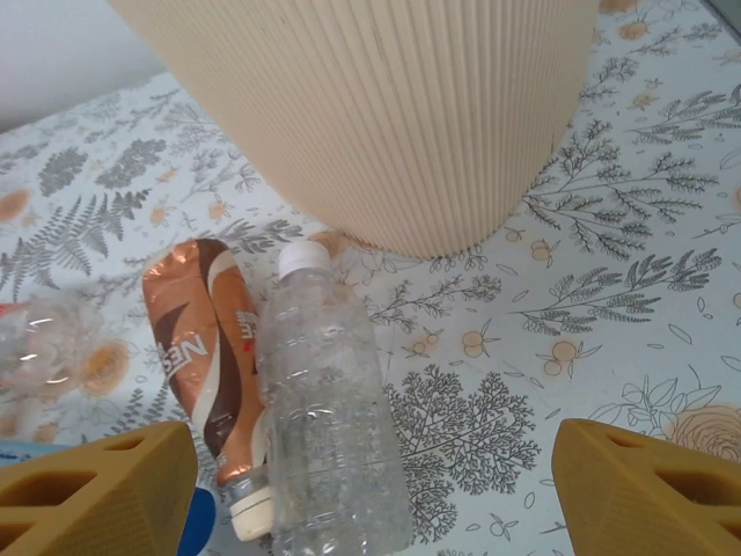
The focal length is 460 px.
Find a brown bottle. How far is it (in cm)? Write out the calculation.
Pixel: (197, 336)
Edge pixels: (181, 243), (265, 533)
Span in pixels = sqrt((265 - 181)^2 + (533 - 243)^2) = 302 px
Physical span: about 16.1 cm
Depth = focal length * physical span / span in pixels = 460 * 16.1 / 302 = 24.5 cm
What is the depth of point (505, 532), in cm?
20.8
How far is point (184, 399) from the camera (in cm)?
23.6
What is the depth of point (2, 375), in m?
0.282
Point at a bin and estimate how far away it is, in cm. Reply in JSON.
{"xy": [371, 116], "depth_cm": 18.2}
